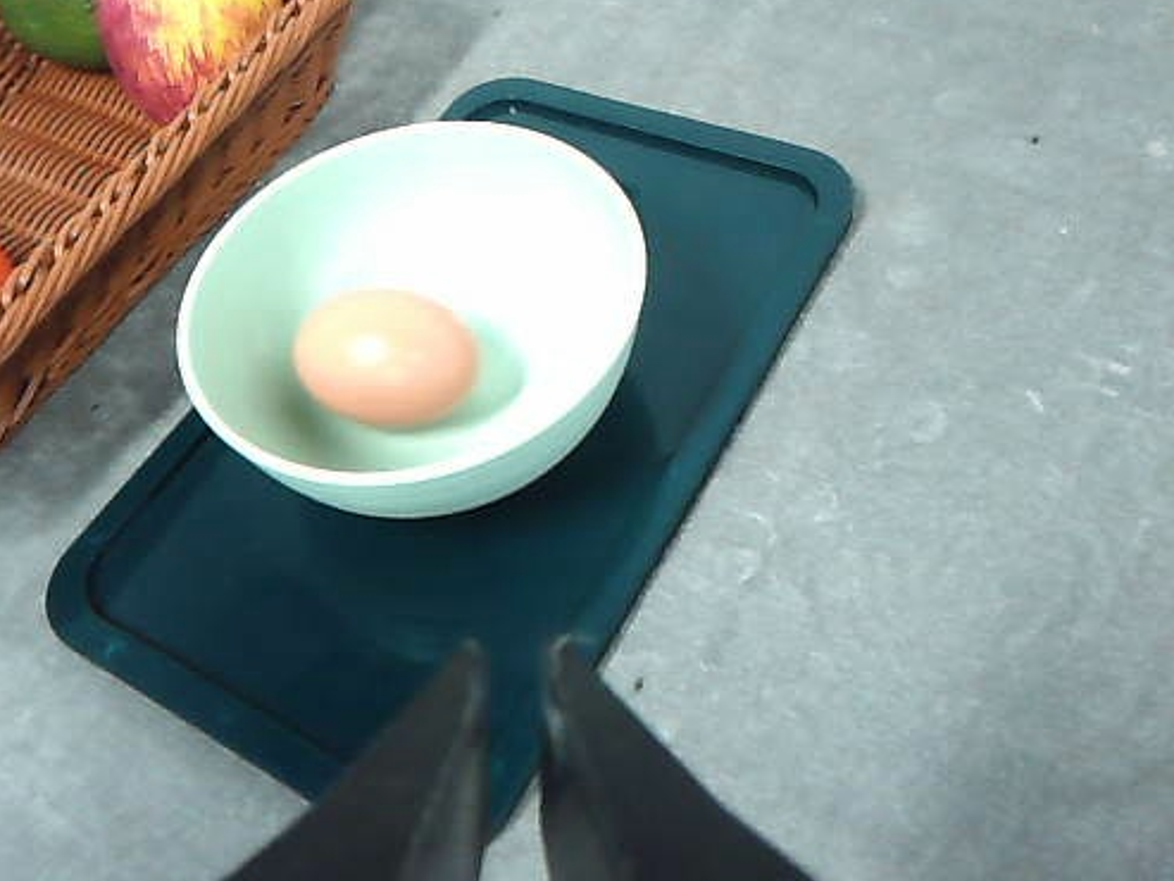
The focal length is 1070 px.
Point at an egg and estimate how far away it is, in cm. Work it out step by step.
Location: (386, 358)
Edges: (294, 358), (479, 358)
Size in pixels = 479 - 294 = 185 px
Physical size ≈ 5.5 cm
Distance = focal length * physical size / size in pixels = 1070 * 5.5 / 185 = 31.8 cm
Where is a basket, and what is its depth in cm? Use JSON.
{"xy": [15, 163], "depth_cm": 45.1}
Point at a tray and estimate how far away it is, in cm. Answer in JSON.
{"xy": [682, 329], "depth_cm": 35.1}
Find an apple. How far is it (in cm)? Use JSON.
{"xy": [184, 5], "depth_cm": 38.2}
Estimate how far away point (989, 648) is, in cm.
28.1
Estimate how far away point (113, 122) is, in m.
0.451
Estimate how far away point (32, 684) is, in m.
0.320
